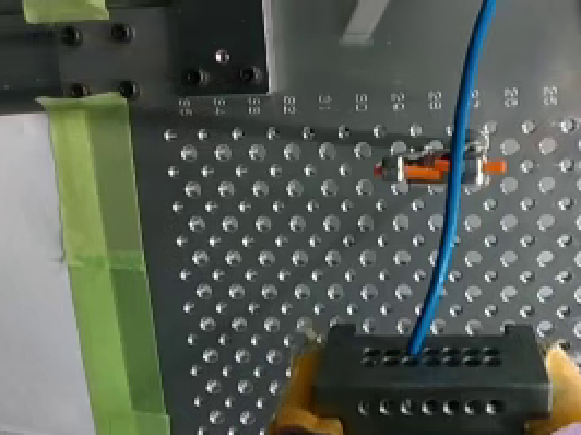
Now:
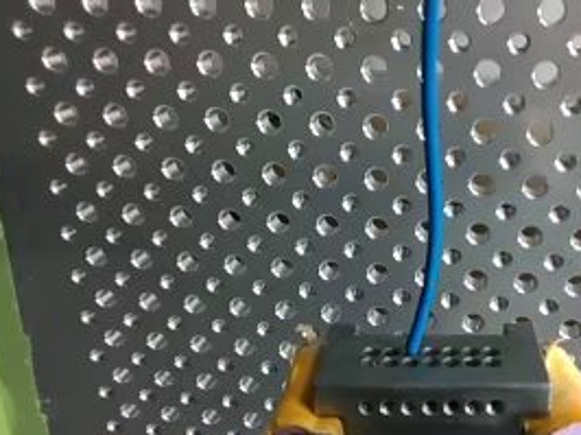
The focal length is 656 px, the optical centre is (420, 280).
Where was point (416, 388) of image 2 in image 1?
moved
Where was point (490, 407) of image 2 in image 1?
moved
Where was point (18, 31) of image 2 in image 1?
out of view
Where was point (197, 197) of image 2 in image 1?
out of view
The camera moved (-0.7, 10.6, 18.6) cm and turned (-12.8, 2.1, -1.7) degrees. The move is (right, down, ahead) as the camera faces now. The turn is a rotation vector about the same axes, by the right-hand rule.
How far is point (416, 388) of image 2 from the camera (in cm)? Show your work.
Match in image 1: it moved, so can't triangulate
Depth: about 11.3 cm
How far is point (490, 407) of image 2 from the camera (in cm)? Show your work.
Match in image 1: it moved, so can't triangulate
Depth: about 11.6 cm
